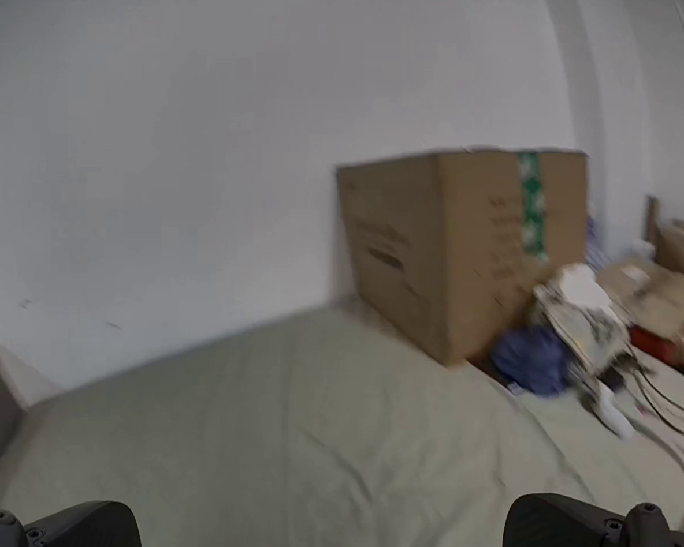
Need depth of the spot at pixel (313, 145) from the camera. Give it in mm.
1122 millimeters
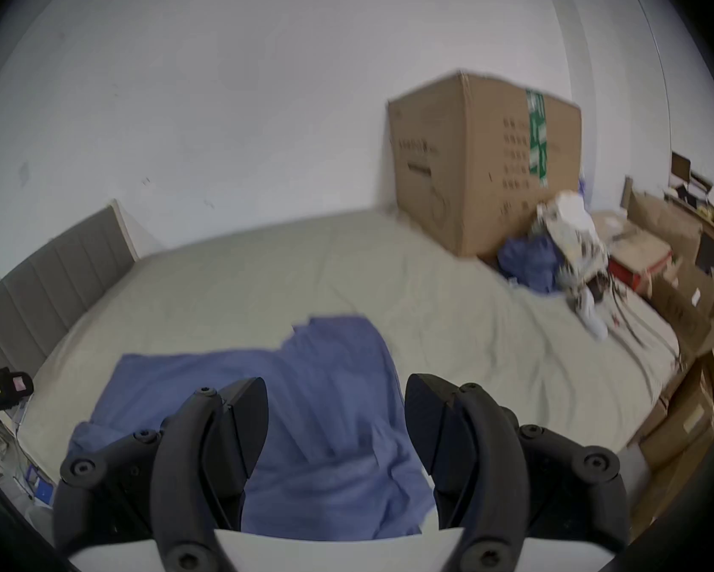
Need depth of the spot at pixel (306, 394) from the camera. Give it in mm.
353 millimeters
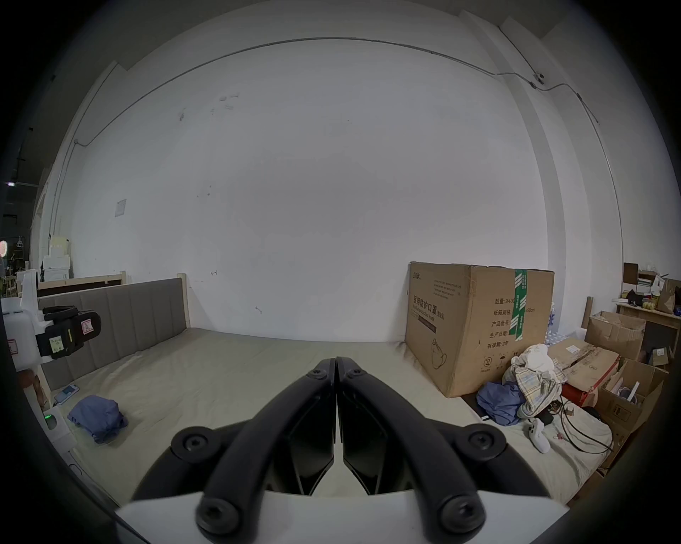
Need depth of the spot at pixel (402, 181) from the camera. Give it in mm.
1151 millimeters
